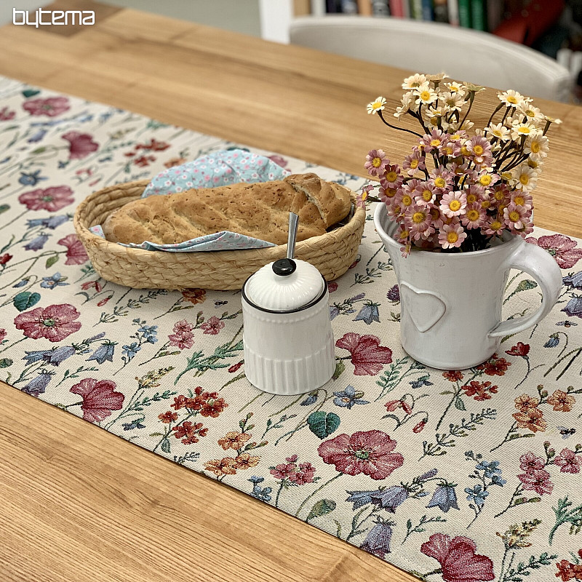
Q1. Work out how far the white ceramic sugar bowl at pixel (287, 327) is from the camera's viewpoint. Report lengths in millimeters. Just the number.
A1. 1087

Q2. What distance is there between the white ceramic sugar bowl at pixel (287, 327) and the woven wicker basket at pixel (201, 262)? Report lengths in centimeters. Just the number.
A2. 16.2

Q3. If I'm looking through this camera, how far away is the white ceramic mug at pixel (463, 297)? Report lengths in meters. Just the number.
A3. 1.074

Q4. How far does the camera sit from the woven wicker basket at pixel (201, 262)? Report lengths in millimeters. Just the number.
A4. 1212

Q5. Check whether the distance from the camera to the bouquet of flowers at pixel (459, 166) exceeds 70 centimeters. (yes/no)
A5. Yes.

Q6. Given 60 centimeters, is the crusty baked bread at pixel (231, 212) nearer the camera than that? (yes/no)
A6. No.

